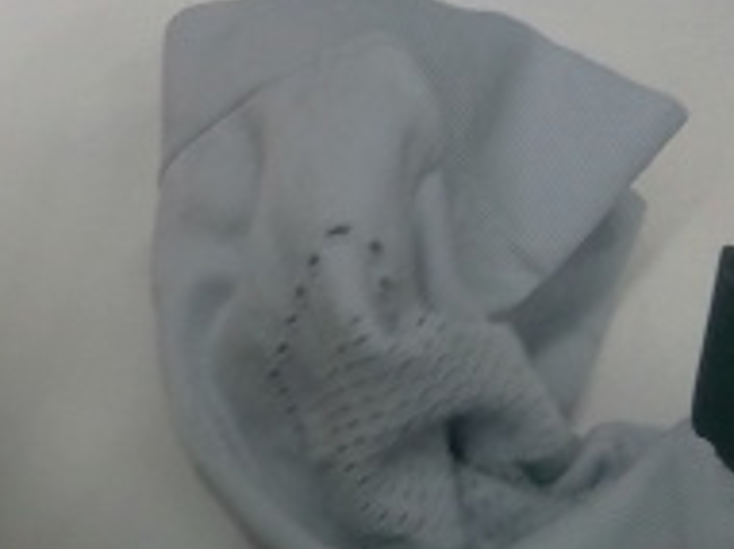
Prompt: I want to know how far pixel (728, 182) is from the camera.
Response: About 11.8 in.

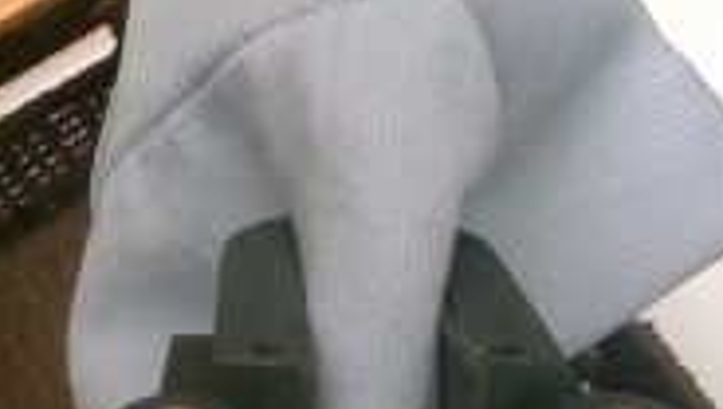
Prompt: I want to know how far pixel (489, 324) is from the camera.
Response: About 3.3 in.

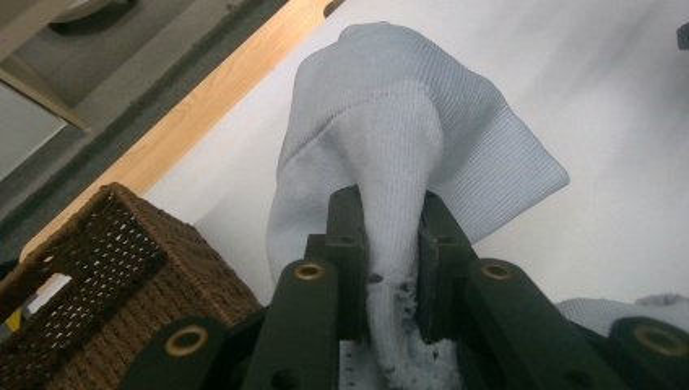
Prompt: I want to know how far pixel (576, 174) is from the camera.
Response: About 13.8 in.

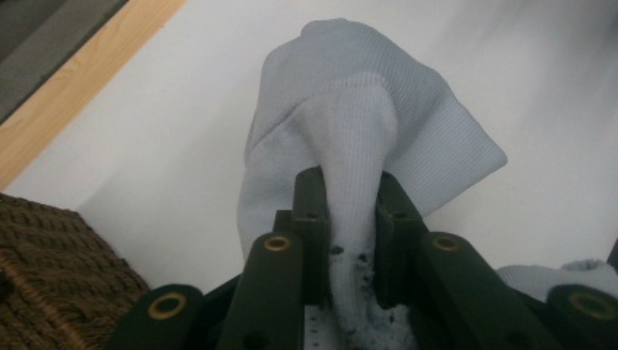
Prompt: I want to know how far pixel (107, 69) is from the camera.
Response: About 15.1 in.

